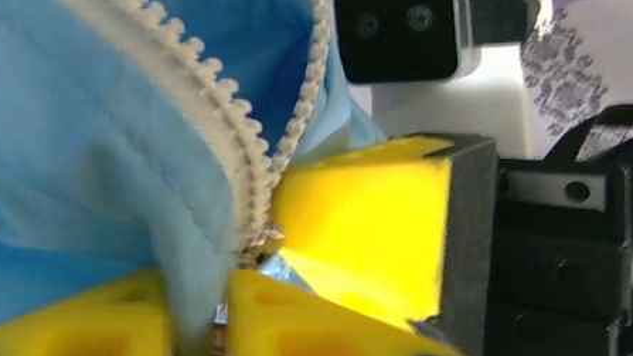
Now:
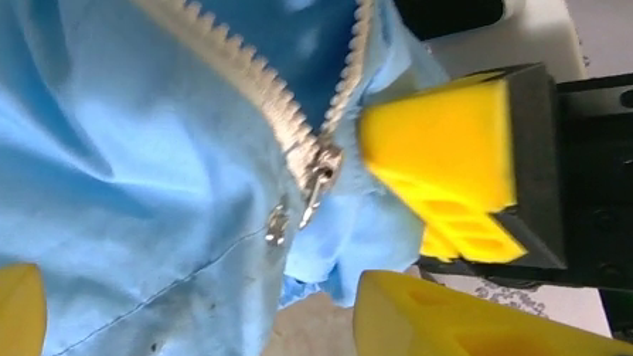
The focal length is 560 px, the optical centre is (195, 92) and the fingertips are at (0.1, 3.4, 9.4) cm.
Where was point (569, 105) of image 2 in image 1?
[509, 185]
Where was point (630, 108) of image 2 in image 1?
[574, 202]
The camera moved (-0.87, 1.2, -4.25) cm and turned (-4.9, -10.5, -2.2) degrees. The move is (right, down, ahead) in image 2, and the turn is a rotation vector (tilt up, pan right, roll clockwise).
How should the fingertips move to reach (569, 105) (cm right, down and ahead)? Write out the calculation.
Match in image 1: (509, 185)
Lens distortion: small
Corrected for the turn = (509, 185) rotated by (4.9, 10.5, 2.2) degrees = (652, 161)
Parallax in x = 652 - 569 = 83 px
Pixels from centre = 652 - 195 = 457 px
Depth = (focal length * move right - pixels from centre * move ahead) / parallax = (560 * (-0.87) - 457 * (-4.25)) / 83 = (-487.2 - (-1942.25)) / 83 = 1455.05 / 83 = 17.5 cm
Right of the camera ≈ 11.9 cm
Down from the camera ≈ 0.4 cm
Offset = (right, down, depth) - fingertips = (11.9, 0.4, 17.5) - (0.1, 3.4, 9.4) = (11.8, -3.0, 8.1) cm
Between the fingers? no
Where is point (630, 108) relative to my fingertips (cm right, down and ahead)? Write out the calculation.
Match in image 1: (574, 202)
Lens distortion: small
Corrected for the turn = (574, 202) rotated by (4.9, 10.5, 2.2) degrees = (734, 185)
Parallax in x = 734 - 630 = 104 px
Pixels from centre = 734 - 195 = 539 px
Depth = (focal length * move right - pixels from centre * move ahead) / parallax = (560 * (-0.87) - 539 * (-4.25)) / 104 = (-487.2 - (-2290.75)) / 104 = 1803.55 / 104 = 17.3 cm
Right of the camera ≈ 13.7 cm
Down from the camera ≈ 0.5 cm
Offset = (right, down, depth) - fingertips = (13.7, 0.5, 17.3) - (0.1, 3.4, 9.4) = (13.6, -2.9, 7.9) cm
Between the fingers? no
